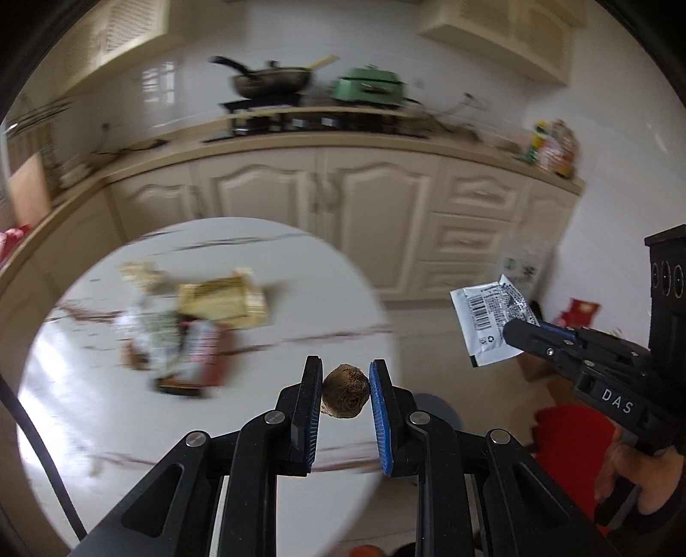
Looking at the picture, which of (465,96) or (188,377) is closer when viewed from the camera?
(188,377)

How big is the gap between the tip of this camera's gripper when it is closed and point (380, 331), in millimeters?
160

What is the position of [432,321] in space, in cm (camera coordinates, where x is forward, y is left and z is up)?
(129.8, -45.6, -11.1)

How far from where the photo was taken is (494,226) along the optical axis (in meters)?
1.035

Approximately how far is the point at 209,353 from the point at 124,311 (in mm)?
182

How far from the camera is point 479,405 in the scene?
37.68 inches

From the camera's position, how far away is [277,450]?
0.068 m

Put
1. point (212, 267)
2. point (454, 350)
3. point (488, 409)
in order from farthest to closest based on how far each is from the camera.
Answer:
1. point (454, 350)
2. point (488, 409)
3. point (212, 267)

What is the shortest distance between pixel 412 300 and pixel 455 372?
43.1cm

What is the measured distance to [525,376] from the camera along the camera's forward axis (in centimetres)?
105.4

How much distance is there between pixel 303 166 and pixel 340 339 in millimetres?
753

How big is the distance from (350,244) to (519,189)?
80.1 cm

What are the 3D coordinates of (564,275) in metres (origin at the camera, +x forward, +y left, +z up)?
(1.078, -1.211, 0.134)

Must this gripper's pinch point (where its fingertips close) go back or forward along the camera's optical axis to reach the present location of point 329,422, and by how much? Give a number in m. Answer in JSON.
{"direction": "forward", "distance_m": 0.086}

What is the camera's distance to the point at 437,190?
0.916 metres

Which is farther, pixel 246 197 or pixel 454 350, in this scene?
pixel 454 350

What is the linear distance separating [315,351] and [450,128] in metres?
1.518

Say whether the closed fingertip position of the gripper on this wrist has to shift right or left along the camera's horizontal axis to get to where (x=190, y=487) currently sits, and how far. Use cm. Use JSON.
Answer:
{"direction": "left", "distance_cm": 3.8}

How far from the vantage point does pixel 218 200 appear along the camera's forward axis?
2.856ft

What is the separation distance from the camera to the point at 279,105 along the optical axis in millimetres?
766

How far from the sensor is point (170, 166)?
73.5 centimetres

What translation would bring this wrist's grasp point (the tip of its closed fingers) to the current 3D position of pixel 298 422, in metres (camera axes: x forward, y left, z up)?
(-0.055, 0.014, -0.003)

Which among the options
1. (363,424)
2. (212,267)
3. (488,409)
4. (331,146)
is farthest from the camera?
(488,409)

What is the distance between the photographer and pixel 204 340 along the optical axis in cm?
26.7

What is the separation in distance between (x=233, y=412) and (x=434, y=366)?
1.043 m

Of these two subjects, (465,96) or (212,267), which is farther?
(465,96)

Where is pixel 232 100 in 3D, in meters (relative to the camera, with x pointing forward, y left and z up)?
(1.023, 0.584, 1.052)
